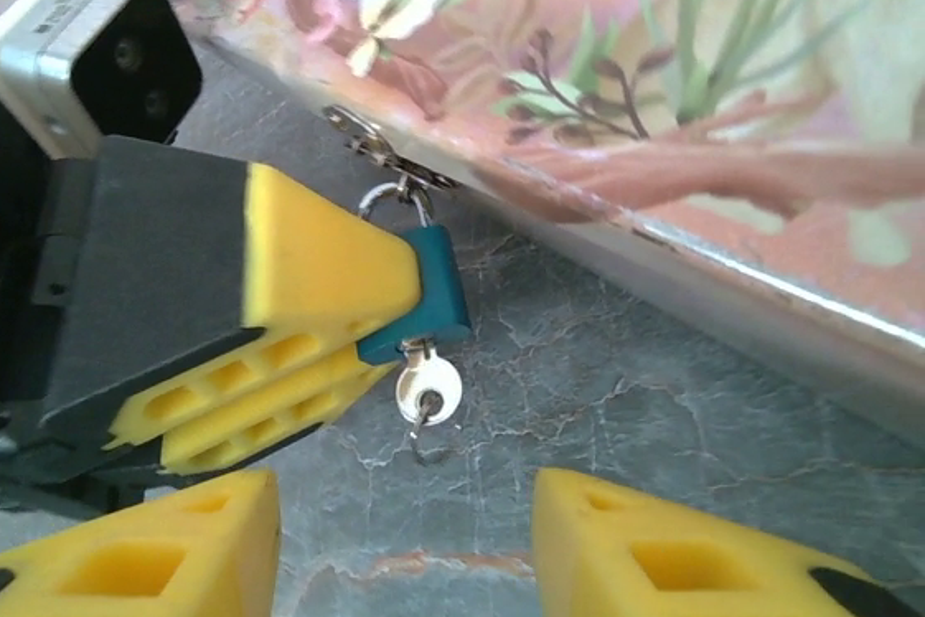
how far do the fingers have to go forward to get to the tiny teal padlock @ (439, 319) Around 4.5 centimeters
